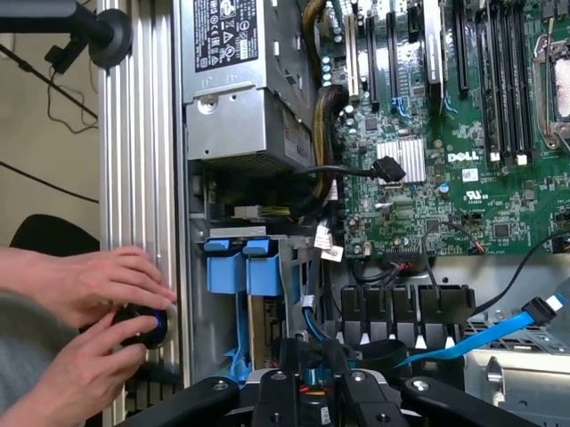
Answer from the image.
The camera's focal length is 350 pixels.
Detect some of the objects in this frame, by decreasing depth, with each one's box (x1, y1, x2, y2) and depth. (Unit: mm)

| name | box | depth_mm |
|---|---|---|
| silver aluminum extrusion | [98, 0, 191, 426] | 483 |
| black RAM slot | [365, 17, 380, 113] | 350 |
| black RAM slot | [386, 12, 399, 99] | 348 |
| green computer motherboard | [323, 0, 570, 258] | 330 |
| black RAM slot | [453, 0, 469, 97] | 330 |
| black RAM slot | [476, 12, 498, 161] | 317 |
| black RAM slot | [487, 4, 510, 159] | 317 |
| black RAM slot | [497, 7, 522, 164] | 314 |
| black RAM slot | [512, 1, 534, 160] | 312 |
| silver power supply unit | [183, 0, 315, 175] | 243 |

